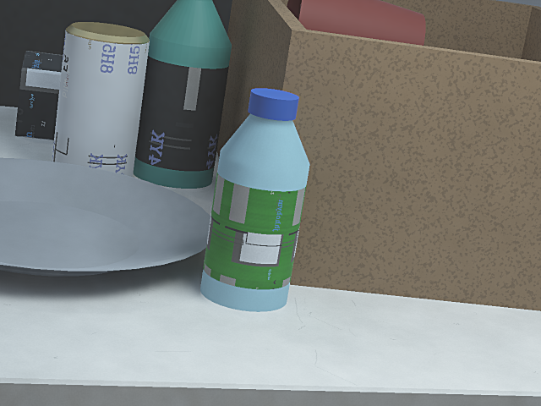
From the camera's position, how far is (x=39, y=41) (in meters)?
1.417

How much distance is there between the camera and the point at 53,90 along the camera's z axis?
1072 mm

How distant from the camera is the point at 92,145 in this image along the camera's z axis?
0.951 m

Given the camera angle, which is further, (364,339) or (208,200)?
(208,200)

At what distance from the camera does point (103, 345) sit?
676 mm

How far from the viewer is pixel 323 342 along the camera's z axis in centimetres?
73.0

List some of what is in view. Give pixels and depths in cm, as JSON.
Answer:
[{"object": "bottle", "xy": [257, 208], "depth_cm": 74.0}]

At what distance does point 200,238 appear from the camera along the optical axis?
2.688ft

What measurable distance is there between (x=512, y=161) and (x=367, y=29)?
244 millimetres

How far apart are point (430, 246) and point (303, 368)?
17.3cm

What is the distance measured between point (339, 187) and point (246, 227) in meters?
0.087

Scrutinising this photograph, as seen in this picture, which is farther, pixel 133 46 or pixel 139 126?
pixel 139 126

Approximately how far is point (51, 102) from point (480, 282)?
43.9cm

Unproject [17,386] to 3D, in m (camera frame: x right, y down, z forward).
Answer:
(-0.129, 0.094, 0.620)

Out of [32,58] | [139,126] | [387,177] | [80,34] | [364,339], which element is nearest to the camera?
[364,339]

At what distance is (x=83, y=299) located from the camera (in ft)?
2.419

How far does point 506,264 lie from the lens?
831 millimetres

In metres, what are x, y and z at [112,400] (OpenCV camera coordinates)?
(-0.083, 0.103, 0.637)
